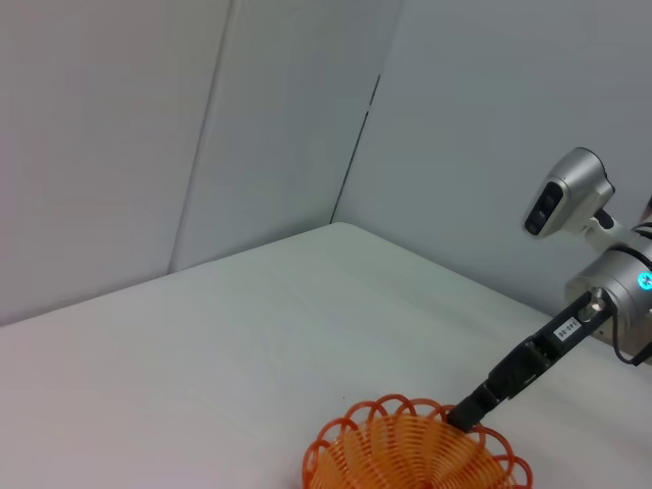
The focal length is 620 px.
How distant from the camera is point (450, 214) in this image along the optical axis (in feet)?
3.033

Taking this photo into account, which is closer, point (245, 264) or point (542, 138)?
point (245, 264)

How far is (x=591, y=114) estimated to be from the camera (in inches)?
31.80

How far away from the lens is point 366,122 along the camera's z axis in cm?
96.2

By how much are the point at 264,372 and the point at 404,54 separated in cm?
58.7

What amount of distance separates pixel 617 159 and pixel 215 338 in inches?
22.61

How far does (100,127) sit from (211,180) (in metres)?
0.174

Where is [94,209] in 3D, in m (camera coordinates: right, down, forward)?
(-0.180, -0.031, 0.500)

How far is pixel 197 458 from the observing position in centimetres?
39.8

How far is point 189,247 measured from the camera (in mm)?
646

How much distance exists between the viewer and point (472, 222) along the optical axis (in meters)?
0.910

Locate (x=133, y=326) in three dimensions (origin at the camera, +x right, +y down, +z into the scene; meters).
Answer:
(-0.153, 0.065, 0.515)

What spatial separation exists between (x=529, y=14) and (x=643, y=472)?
577 mm

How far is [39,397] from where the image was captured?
407mm

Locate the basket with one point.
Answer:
[409,453]

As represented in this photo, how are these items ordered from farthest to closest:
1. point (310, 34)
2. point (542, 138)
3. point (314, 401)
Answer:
point (542, 138) > point (310, 34) > point (314, 401)

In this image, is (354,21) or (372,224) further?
(372,224)

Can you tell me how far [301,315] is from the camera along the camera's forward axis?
623mm
